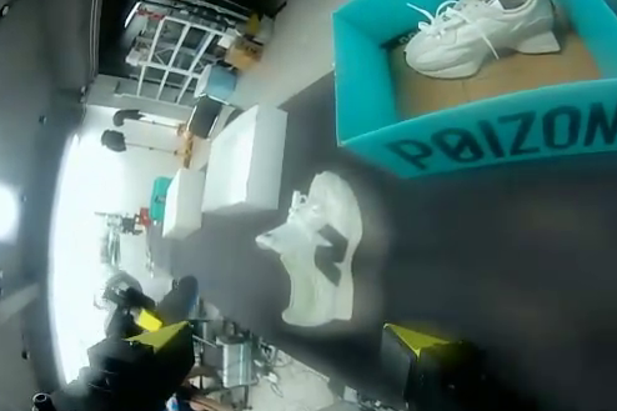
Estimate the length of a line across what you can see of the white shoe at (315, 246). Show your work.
Real size ≈ 24.6 cm
Endpoints: (297, 193), (340, 318)
Size in the image = √((340 - 297)² + (318 - 193)²) = 132 px
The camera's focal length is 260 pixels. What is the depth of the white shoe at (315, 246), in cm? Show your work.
Distance = focal length · real size / size in the image = 260 · 24.6 / 132 = 48.5 cm
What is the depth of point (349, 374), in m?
0.444
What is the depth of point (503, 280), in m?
0.255
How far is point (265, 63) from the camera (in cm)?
271.1
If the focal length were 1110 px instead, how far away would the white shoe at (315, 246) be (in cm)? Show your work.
Distance = focal length · real size / size in the image = 1110 · 24.6 / 132 = 206.9 cm
